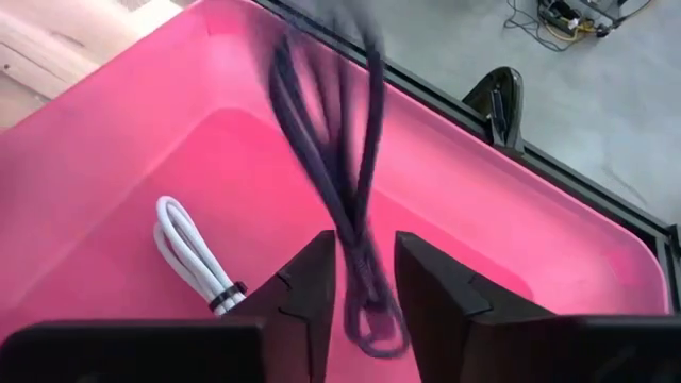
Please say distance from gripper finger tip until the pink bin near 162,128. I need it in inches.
Estimated at 5.2 in.
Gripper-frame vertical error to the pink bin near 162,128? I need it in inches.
Shift 0.9 in up.
